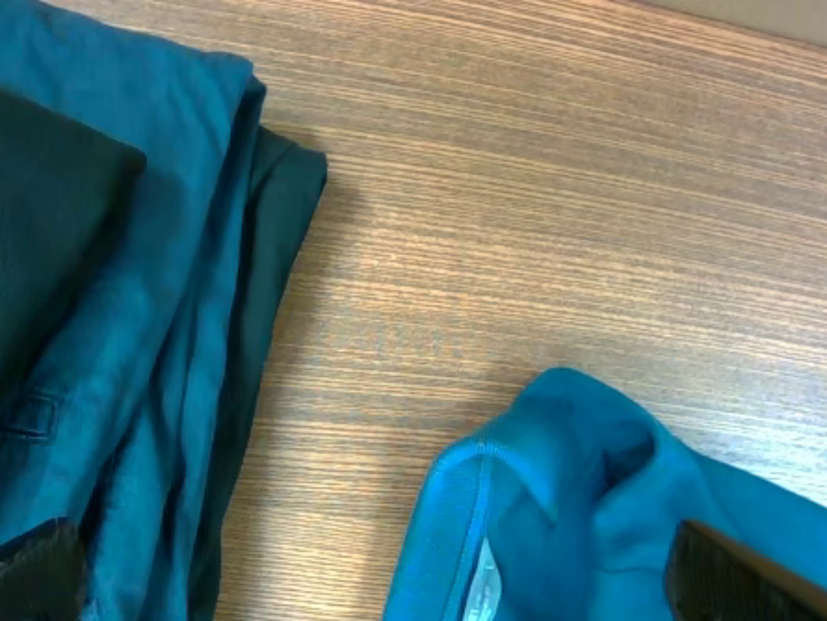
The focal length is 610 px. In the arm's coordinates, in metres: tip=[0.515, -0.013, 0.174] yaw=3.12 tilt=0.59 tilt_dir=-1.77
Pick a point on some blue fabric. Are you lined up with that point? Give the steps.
Blue fabric: at (575, 482)
Going straight down, the gripper lands at: (328, 457)
Gap right in the picture ≈ 0.106 m
Gap up in the picture ≈ -0.009 m
Picture right, in the arm's axes = (cos(yaw), sin(yaw)) = (cos(3.12), sin(3.12)) = (-1.000, 0.022)
Picture up, in the arm's axes = (-sin(yaw), cos(yaw)) = (-0.022, -1.000)
Move = gap right × picture right + gap up × picture up = 0.106 × (-1.000, 0.022) + (-0.009) × (-0.022, -1.000) = (-0.106, 0.011) m
New position = tip + move = (0.515, -0.013) + (-0.106, 0.011) = (0.409, -0.002) m
Distance to move = √((-0.106)² + 0.011²) = 0.107 m
Lined up (within 0.02 m)? 0.107 ≥ 0.02, so no
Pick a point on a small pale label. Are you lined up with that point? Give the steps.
Small pale label: at (484, 595)
Going straight down, the gripper lands at: (328, 457)
Gap right in the picture ≈ 0.064 m
Gap up in the picture ≈ -0.056 m
Picture right, in the arm's axes = (cos(yaw), sin(yaw)) = (cos(3.12), sin(3.12)) = (-1.000, 0.022)
Picture up, in the arm's axes = (-sin(yaw), cos(yaw)) = (-0.022, -1.000)
Move = gap right × picture right + gap up × picture up = 0.064 × (-1.000, 0.022) + (-0.056) × (-0.022, -1.000) = (-0.063, 0.057) m
New position = tip + move = (0.515, -0.013) + (-0.063, 0.057) = (0.452, 0.044) m
Distance to move = √((-0.063)² + 0.057²) = 0.085 m
Lined up (within 0.02 m)? 0.085 ≥ 0.02, so no
